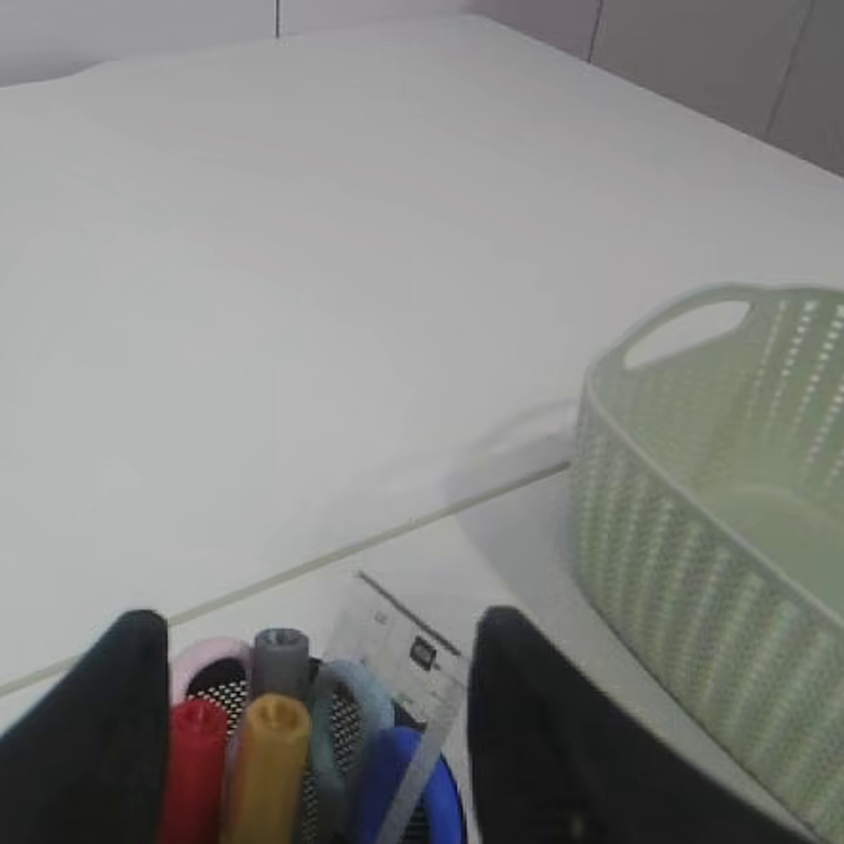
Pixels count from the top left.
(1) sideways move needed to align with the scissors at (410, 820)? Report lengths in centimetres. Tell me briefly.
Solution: From here, 1.8 centimetres right.
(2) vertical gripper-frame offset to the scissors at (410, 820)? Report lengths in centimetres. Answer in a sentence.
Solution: Shift 6.2 centimetres down to line up.
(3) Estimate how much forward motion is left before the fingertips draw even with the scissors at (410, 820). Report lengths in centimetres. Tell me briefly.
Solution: Around 4.0 centimetres forward.
